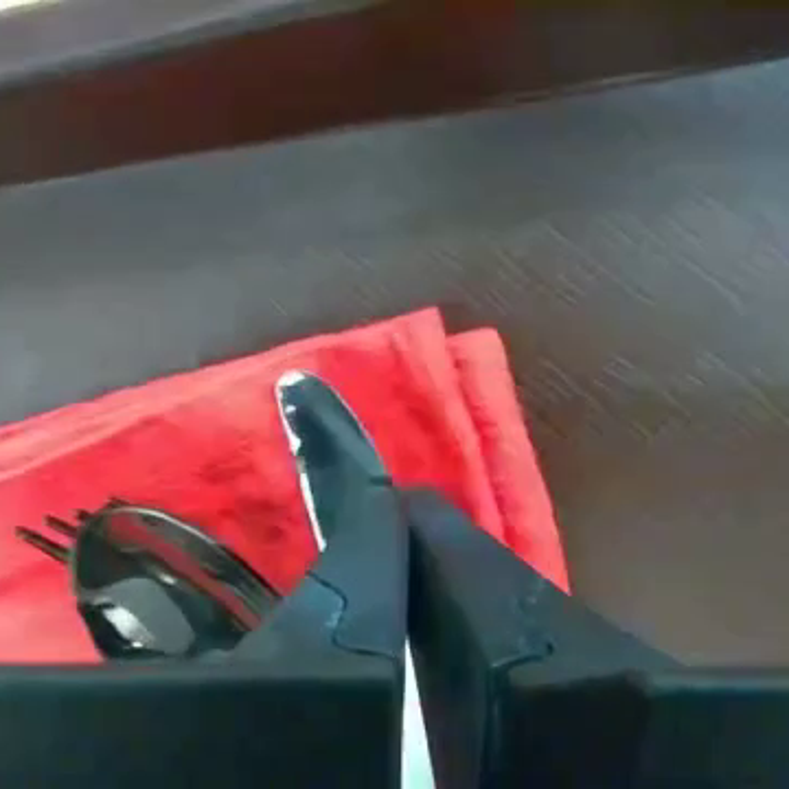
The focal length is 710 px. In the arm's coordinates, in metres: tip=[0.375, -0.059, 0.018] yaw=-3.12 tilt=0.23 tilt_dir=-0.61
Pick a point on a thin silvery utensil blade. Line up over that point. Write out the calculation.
Thin silvery utensil blade: at (303, 428)
Spot straight below the gripper: (417, 500)
Error right in the picture ≈ -0.017 m
Error up in the picture ≈ 0.014 m
Picture right, in the arm's axes = (cos(yaw), sin(yaw)) = (cos(-3.12), sin(-3.12)) = (-1.000, -0.022)
Picture up, in the arm's axes = (-sin(yaw), cos(yaw)) = (0.022, -1.000)
Move = error right × picture right + error up × picture up = -0.017 × (-1.000, -0.022) + 0.014 × (0.022, -1.000) = (0.017, -0.014) m
New position = tip + move = (0.375, -0.059) + (0.017, -0.014) = (0.392, -0.073) m
Distance to move = √(0.017² + (-0.014)²) = 0.022 m
Lined up to begin with (within 0.02 m)? 0.022 ≥ 0.02, so no
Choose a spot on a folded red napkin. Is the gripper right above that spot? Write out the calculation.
Folded red napkin: at (187, 448)
Spot straight below the gripper: (417, 500)
Error right in the picture ≈ -0.036 m
Error up in the picture ≈ 0.010 m
Picture right, in the arm's axes = (cos(yaw), sin(yaw)) = (cos(-3.12), sin(-3.12)) = (-1.000, -0.022)
Picture up, in the arm's axes = (-sin(yaw), cos(yaw)) = (0.022, -1.000)
Move = error right × picture right + error up × picture up = -0.036 × (-1.000, -0.022) + 0.010 × (0.022, -1.000) = (0.036, -0.009) m
New position = tip + move = (0.375, -0.059) + (0.036, -0.009) = (0.411, -0.068) m
Distance to move = √(0.036² + (-0.009)²) = 0.037 m
Lined up (within 0.02 m)? 0.037 ≥ 0.02, so no
